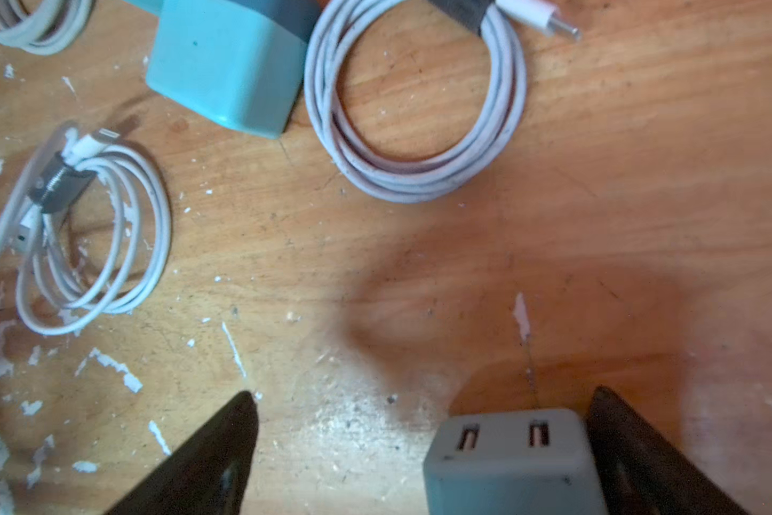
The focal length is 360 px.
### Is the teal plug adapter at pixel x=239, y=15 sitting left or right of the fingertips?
Left

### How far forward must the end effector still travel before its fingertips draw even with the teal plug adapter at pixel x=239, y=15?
5.1 cm

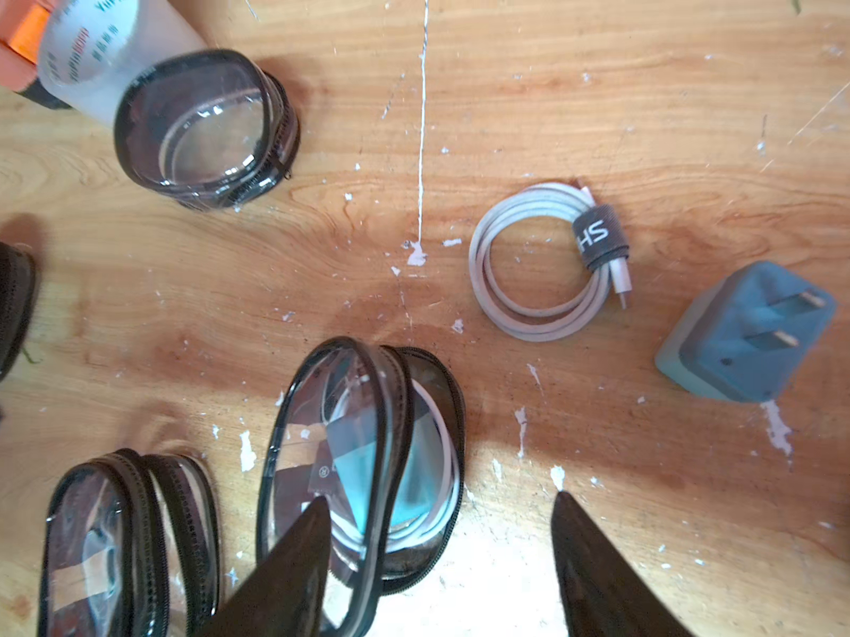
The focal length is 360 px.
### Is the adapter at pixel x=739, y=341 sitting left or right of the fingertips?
Right

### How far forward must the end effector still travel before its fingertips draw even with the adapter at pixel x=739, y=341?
3.9 cm

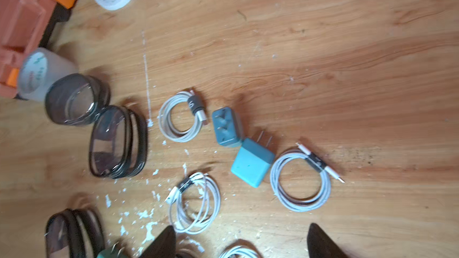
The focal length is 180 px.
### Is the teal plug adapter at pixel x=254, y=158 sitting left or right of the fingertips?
Right

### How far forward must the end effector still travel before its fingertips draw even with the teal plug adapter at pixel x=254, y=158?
11.8 cm

